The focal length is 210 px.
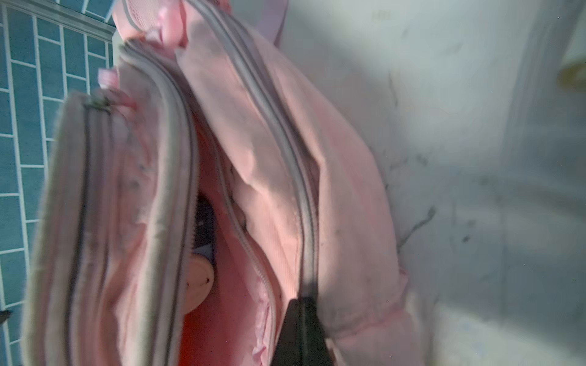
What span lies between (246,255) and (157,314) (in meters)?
0.057

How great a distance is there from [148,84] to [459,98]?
0.150 metres

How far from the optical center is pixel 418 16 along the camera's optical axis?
99 millimetres

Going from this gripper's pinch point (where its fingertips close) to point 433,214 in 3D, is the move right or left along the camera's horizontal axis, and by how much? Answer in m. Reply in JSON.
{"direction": "right", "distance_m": 0.066}

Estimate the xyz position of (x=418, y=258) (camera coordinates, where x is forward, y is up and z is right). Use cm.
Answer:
(10.4, -3.1, 6.1)

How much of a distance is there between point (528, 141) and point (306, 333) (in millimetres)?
107

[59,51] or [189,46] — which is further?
[59,51]

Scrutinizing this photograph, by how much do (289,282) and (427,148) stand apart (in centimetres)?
9.2

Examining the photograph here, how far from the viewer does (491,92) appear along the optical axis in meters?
0.084

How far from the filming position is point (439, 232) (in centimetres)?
9.8

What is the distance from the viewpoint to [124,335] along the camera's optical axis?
0.086m

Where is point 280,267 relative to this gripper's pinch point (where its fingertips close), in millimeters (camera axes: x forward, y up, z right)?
(15, 13, -8)

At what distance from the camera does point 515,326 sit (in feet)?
0.271

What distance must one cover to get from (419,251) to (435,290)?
18mm

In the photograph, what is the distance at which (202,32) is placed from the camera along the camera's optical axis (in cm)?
10.6

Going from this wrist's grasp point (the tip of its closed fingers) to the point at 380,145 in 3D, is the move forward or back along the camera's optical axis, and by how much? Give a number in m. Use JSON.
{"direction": "forward", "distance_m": 0.018}

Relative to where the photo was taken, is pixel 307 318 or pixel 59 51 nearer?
pixel 307 318

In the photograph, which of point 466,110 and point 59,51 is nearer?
point 466,110

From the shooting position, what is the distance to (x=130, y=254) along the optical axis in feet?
0.288

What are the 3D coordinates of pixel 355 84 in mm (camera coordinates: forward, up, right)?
(120, 58, 33)

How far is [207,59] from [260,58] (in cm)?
2.6

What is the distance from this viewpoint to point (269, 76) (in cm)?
9.8

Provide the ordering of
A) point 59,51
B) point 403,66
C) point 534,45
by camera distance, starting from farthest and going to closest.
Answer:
point 59,51 > point 403,66 > point 534,45

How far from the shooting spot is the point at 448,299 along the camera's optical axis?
0.097 metres

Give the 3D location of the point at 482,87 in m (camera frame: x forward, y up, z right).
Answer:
(0.086, 0.041, 0.077)

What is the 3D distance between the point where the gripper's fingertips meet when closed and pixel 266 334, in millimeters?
58

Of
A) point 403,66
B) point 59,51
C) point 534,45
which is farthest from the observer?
point 59,51
